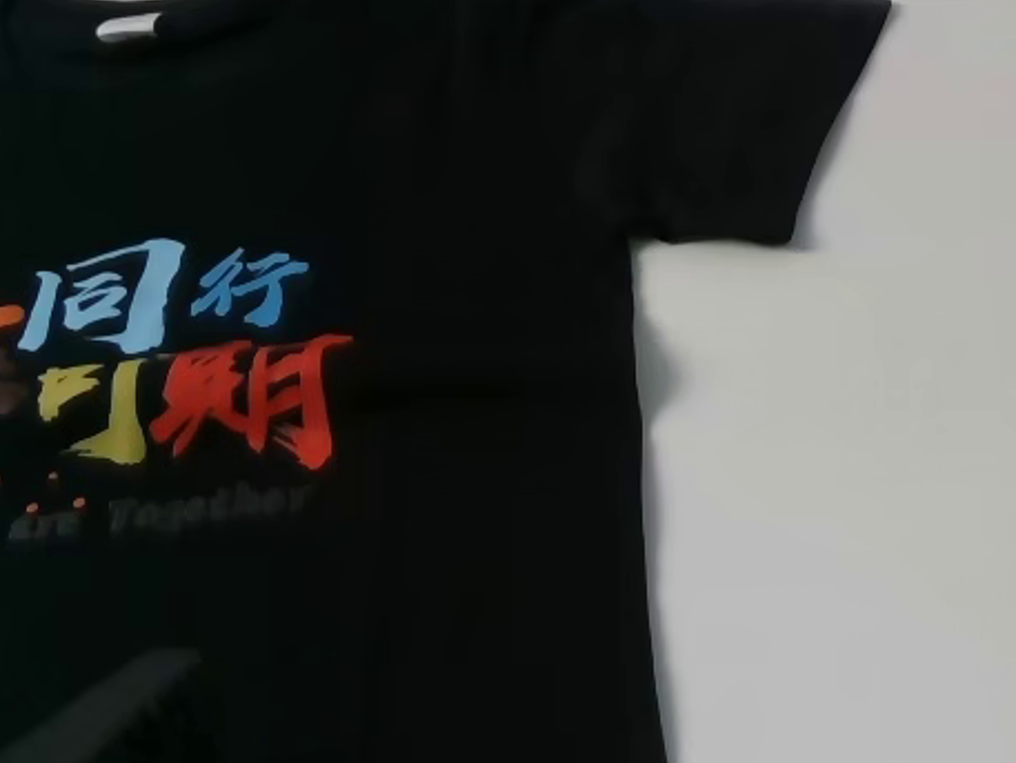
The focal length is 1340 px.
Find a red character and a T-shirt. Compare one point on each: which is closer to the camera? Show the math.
Red character: pixel (203, 377), depth ≈ 47.8 cm
T-shirt: pixel (319, 626), depth ≈ 42.4 cm
Compare the depths: 42.4 < 47.8
Closer: T-shirt
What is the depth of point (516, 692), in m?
0.405
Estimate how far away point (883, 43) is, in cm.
61.4
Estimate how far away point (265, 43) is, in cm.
63.2
